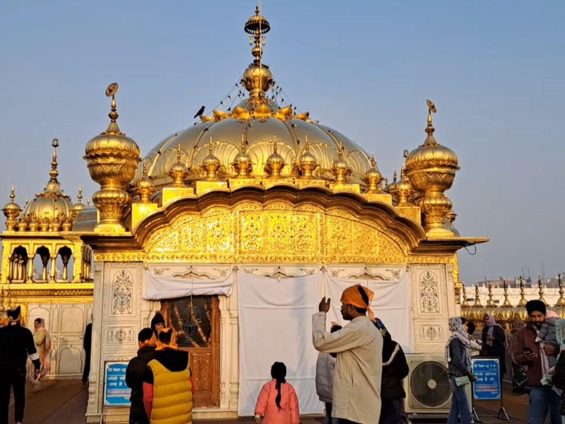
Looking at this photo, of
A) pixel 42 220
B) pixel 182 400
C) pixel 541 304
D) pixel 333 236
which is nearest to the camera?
pixel 182 400

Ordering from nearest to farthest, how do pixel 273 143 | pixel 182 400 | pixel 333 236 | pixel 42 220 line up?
pixel 182 400 < pixel 333 236 < pixel 273 143 < pixel 42 220

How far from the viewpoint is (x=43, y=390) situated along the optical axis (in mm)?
14346

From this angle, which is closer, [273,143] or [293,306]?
[293,306]

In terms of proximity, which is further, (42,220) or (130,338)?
(42,220)

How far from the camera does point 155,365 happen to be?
207 inches

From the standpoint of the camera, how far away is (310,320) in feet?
35.3

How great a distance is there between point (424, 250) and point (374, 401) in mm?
7360

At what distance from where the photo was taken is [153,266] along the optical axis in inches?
422

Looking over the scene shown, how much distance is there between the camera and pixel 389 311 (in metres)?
11.2

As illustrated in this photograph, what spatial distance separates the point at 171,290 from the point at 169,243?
864mm

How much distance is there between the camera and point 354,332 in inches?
177

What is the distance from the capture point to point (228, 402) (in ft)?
34.3

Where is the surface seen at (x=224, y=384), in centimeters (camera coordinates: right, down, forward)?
(-101, 299, 1052)

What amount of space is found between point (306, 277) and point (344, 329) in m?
6.44

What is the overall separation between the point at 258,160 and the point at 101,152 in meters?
4.19

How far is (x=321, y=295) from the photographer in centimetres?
1100

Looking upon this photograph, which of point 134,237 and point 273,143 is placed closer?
point 134,237

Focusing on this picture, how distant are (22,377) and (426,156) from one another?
815 centimetres

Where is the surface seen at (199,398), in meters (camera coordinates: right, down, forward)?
(-1.43, 3.22, 10.46)

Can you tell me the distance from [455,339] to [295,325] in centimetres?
327

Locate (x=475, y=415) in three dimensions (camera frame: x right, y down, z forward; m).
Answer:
(3.15, 3.31, 10.01)

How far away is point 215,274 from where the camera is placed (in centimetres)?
1081
